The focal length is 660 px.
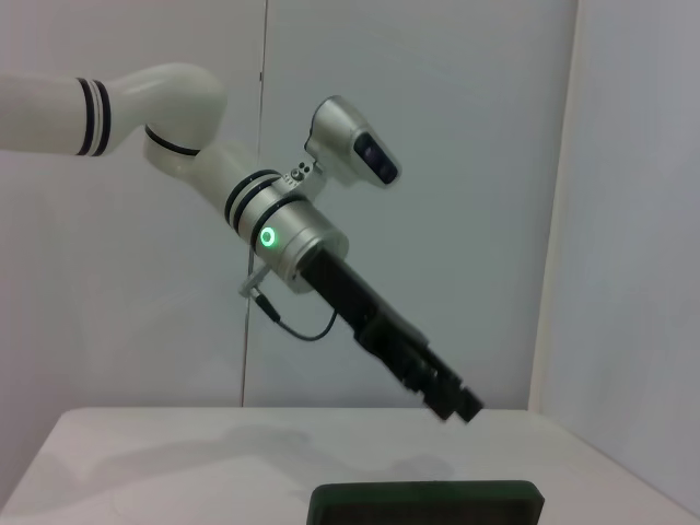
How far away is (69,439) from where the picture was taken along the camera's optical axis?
0.640m

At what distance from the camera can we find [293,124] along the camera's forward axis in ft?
2.399

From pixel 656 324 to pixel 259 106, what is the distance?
46.3 centimetres

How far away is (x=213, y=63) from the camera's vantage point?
2.309 feet

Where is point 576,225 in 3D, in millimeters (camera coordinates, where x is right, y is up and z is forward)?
(253, 45, 767)

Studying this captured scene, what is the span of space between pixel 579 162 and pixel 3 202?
626mm

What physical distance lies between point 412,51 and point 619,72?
218mm

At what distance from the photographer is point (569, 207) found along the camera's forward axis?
0.782 meters

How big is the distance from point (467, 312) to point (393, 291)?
100 millimetres

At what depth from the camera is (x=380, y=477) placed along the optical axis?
61.8cm

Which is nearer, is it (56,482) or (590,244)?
(56,482)

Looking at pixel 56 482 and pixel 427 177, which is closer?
pixel 56 482

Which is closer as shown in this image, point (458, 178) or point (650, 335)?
point (650, 335)

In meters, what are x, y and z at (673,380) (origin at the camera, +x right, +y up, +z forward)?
(0.295, -0.108, 0.625)

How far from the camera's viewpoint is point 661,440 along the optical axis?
0.640m

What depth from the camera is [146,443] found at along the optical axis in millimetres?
643

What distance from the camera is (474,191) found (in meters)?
0.788
